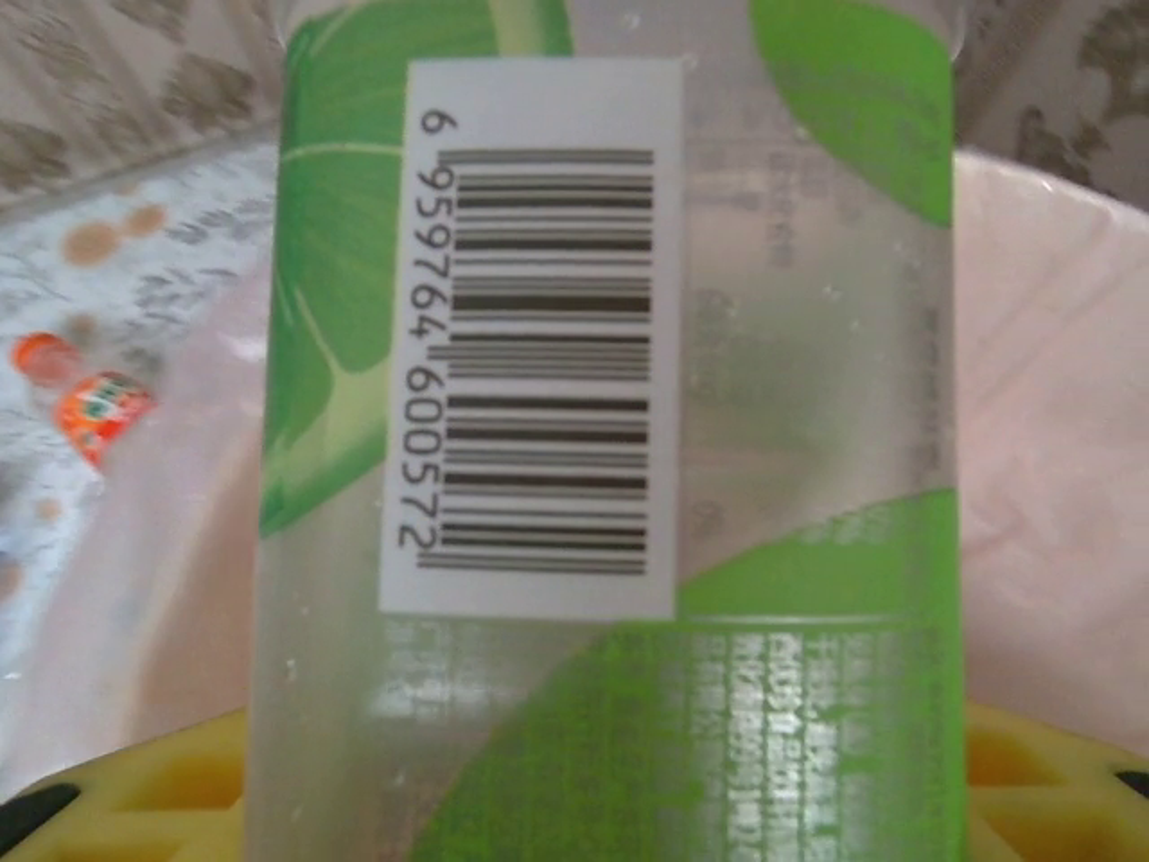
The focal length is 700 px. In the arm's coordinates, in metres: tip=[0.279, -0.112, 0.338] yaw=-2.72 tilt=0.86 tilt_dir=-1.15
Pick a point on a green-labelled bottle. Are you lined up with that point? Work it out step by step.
Green-labelled bottle: pixel (611, 451)
Going straight down, the gripper lands at: (588, 697)
Gap right in the image ≈ 0.002 m
Gap up in the image ≈ 0.013 m
Image right, in the arm's axes = (cos(yaw), sin(yaw)) = (cos(-2.72), sin(-2.72)) = (-0.912, -0.409)
Image up, in the arm's axes = (-sin(yaw), cos(yaw)) = (0.409, -0.912)
Move = gap right · image right + gap up · image up = 0.002 · (-0.912, -0.409) + 0.013 · (0.409, -0.912) = (0.003, -0.013) m
Goal = tip + move = (0.279, -0.112) + (0.003, -0.013) = (0.282, -0.125) m
Length of the move = √(0.003² + (-0.013)²) = 0.013 m
Lined up (within 0.02 m)? 0.013 < 0.02, so yes
